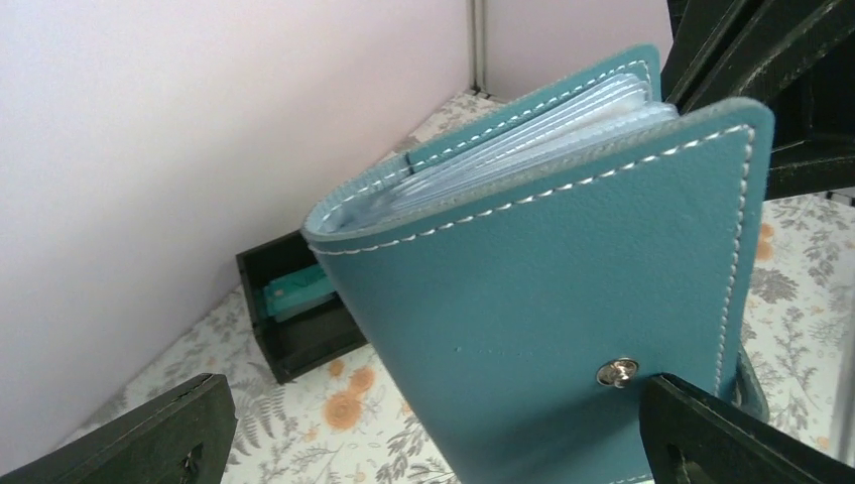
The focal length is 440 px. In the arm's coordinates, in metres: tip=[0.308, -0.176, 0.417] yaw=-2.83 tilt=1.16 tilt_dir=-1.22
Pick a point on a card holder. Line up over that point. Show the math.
Card holder: at (571, 269)
Spot straight below the gripper: (437, 398)
Offset right in the image ≈ 0.026 m
Offset up in the image ≈ 0.007 m
Image right, in the arm's axes = (cos(yaw), sin(yaw)) = (cos(-2.83), sin(-2.83)) = (-0.952, -0.307)
Image up, in the arm's axes = (-sin(yaw), cos(yaw)) = (0.307, -0.952)
Move = offset right * image right + offset up * image up = 0.026 * (-0.952, -0.307) + 0.007 * (0.307, -0.952) = (-0.023, -0.015) m
Target = tip + move = (0.308, -0.176) + (-0.023, -0.015) = (0.285, -0.191) m
Distance to move = sqrt((-0.023)^2 + (-0.015)^2) = 0.027 m
Lined up before the move (within 0.02 m)? 0.027 >= 0.02, so no
